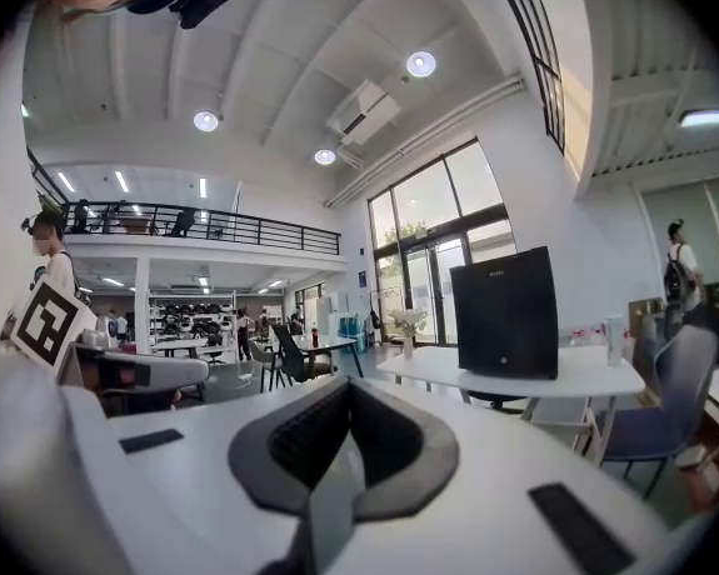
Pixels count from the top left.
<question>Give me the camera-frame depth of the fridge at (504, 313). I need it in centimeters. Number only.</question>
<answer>62.5</answer>
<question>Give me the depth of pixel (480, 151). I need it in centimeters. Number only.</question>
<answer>319.2</answer>
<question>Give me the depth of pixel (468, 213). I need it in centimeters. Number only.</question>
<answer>354.4</answer>
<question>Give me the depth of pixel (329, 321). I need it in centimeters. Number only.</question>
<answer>583.4</answer>
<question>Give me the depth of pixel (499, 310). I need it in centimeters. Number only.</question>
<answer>64.0</answer>
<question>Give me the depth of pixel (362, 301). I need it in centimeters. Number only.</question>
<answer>548.7</answer>
